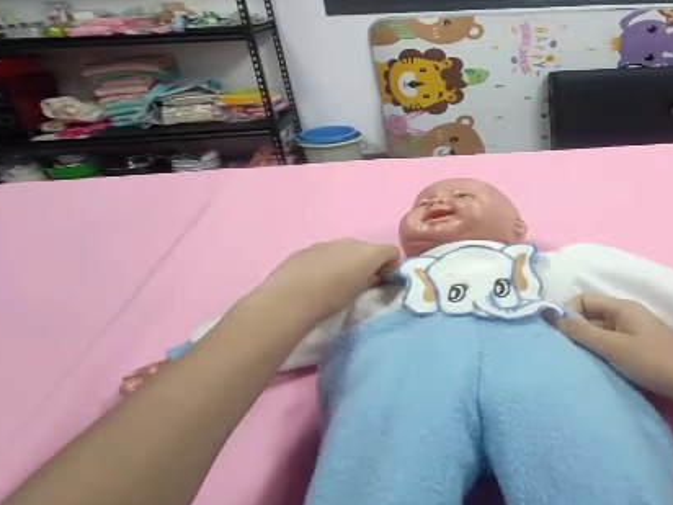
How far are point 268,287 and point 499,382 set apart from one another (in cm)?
16.7

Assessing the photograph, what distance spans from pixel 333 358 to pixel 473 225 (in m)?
0.164

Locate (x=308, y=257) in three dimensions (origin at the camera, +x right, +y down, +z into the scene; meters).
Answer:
(-0.018, 0.003, 0.418)

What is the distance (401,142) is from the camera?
233.9 centimetres

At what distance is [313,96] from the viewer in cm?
236.8

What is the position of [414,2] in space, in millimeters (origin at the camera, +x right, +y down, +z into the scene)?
(289, -1426, 2032)

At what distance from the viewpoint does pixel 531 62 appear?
6.710 feet

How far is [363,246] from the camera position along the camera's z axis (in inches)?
16.91

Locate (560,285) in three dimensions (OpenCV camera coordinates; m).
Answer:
(0.168, 0.038, 0.393)

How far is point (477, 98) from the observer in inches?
86.15

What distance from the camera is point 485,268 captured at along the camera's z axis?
397mm

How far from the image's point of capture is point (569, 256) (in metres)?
0.407

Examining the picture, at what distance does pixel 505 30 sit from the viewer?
1926 mm

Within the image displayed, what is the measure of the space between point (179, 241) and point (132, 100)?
2068mm

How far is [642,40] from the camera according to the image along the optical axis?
6.316 ft
